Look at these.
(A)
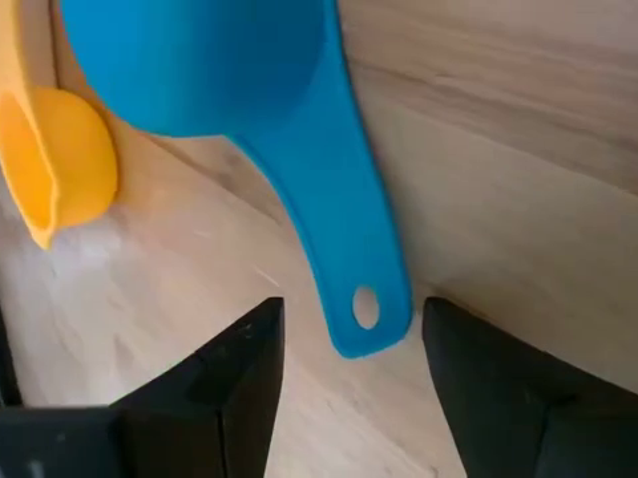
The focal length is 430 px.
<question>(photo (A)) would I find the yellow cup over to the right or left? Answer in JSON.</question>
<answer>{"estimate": "left"}</answer>
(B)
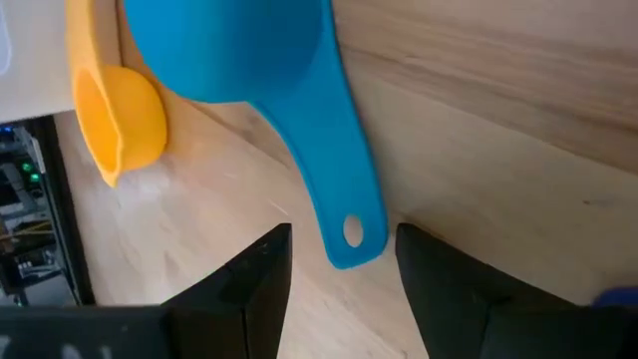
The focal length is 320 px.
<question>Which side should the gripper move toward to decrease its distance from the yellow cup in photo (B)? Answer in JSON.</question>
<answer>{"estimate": "left"}</answer>
